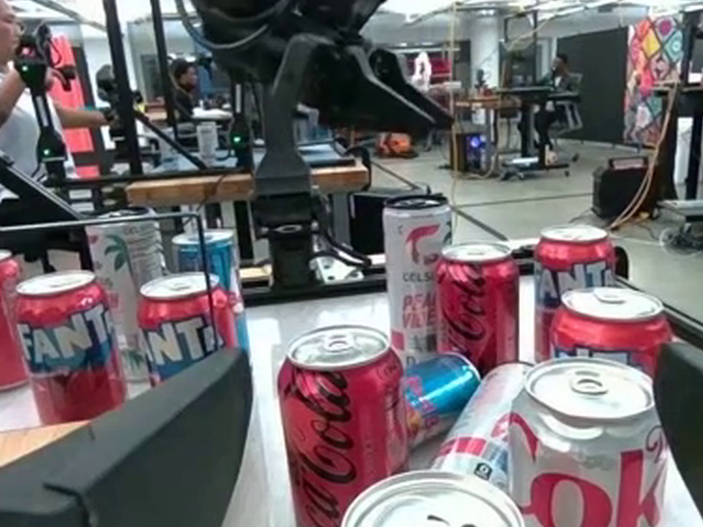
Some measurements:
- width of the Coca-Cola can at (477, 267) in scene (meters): 0.056
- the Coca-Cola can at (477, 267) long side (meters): 0.093
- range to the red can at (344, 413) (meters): 0.289
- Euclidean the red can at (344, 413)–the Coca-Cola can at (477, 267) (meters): 0.179
